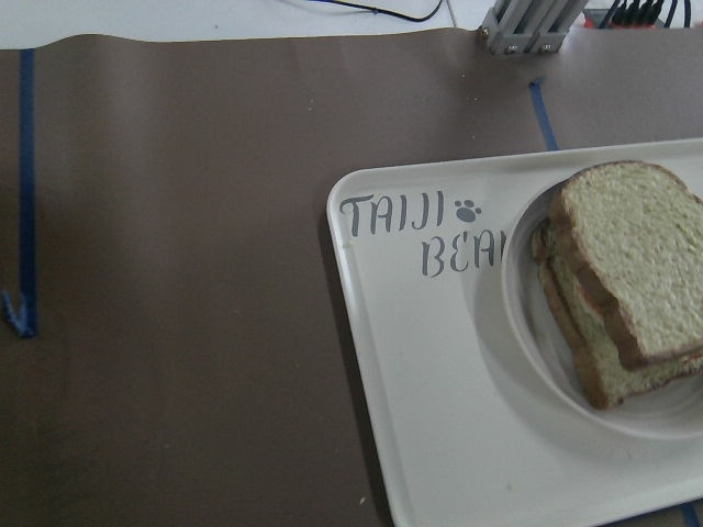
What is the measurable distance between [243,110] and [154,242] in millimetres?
128

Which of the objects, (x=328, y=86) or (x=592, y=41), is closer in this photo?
(x=328, y=86)

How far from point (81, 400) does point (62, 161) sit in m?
0.177

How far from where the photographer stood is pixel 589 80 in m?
0.454

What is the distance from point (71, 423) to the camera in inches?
12.68

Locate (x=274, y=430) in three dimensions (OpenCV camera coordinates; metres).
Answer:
(-0.051, 0.107, 0.332)

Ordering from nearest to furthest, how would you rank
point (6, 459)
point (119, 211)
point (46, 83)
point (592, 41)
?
1. point (6, 459)
2. point (119, 211)
3. point (46, 83)
4. point (592, 41)

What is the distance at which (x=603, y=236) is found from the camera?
348 mm

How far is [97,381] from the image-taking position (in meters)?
0.332

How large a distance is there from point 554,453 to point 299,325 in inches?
7.48

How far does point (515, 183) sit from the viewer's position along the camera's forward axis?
16.06 inches

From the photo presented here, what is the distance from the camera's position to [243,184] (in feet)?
1.273

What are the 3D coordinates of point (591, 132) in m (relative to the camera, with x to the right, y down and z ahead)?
(0.204, -0.114, 0.434)

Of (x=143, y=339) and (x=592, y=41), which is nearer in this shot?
(x=143, y=339)

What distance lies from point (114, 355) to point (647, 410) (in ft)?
1.195

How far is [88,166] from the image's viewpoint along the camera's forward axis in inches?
14.96

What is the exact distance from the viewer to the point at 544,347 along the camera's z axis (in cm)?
36.2

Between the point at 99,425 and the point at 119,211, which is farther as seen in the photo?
the point at 119,211

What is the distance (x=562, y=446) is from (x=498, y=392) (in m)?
0.054

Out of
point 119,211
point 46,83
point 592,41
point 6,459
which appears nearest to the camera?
point 6,459

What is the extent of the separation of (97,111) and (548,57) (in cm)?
38.6

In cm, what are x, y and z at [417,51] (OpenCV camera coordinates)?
(5.8, -18.9, 44.8)

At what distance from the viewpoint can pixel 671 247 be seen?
0.349 metres
